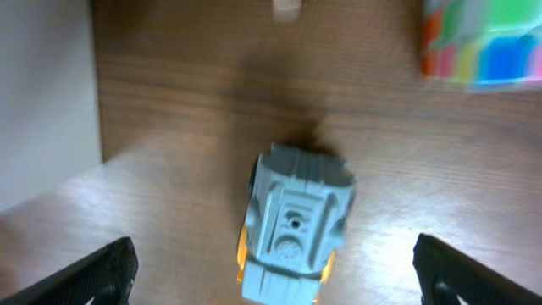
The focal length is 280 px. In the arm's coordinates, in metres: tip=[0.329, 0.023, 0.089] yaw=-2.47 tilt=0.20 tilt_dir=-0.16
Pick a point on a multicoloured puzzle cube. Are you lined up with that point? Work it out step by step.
Multicoloured puzzle cube: pixel (478, 42)
Going straight down, the gripper lands at: (279, 205)
Gap right in the picture ≈ 0.077 m
Gap up in the picture ≈ 0.071 m
Picture right, in the arm's axes = (cos(yaw), sin(yaw)) = (cos(-2.47), sin(-2.47)) = (-0.783, -0.622)
Picture up, in the arm's axes = (-sin(yaw), cos(yaw)) = (0.622, -0.783)
Move = gap right × picture right + gap up × picture up = 0.077 × (-0.783, -0.622) + 0.071 × (0.622, -0.783) = (-0.016, -0.103) m
New position = tip + move = (0.329, 0.023) + (-0.016, -0.103) = (0.313, -0.080) m
Length of the move = √((-0.016)² + (-0.103)²) = 0.104 m
Lined up (within 0.02 m)? 0.104 ≥ 0.02, so no
